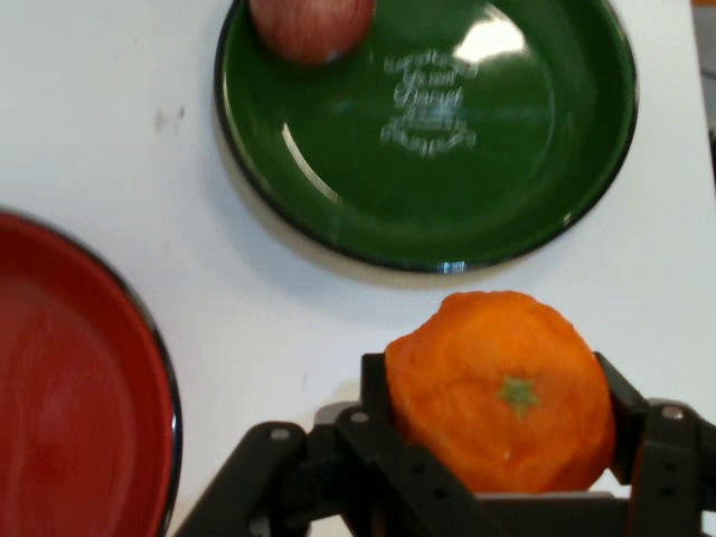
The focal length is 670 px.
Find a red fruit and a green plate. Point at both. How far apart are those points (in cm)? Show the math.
Red fruit: at (311, 33), depth ≈ 35.1 cm
Green plate: at (445, 148), depth ≈ 38.4 cm
Difference in the image plane ≈ 9.1 cm
Depth difference = 38.4 - 35.1 = 3.3 cm
Straight-line distance = sqrt(difference in the image plane^2 + depth difference^2) = sqrt(9.1^2 + 3.3^2) = 9.7 cm
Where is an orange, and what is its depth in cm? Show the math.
Position in the image: (498, 385)
Edges: (391, 392), (609, 392)
Apparent size = 609 - 391 = 218 px
Real size ≈ 4.8 cm
Distance from the camera = focal length * real size / apparent size = 670 * 4.8 / 218 = 14.8 cm
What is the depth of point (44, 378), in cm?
34.3
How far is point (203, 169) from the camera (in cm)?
37.8
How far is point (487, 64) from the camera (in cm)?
39.9
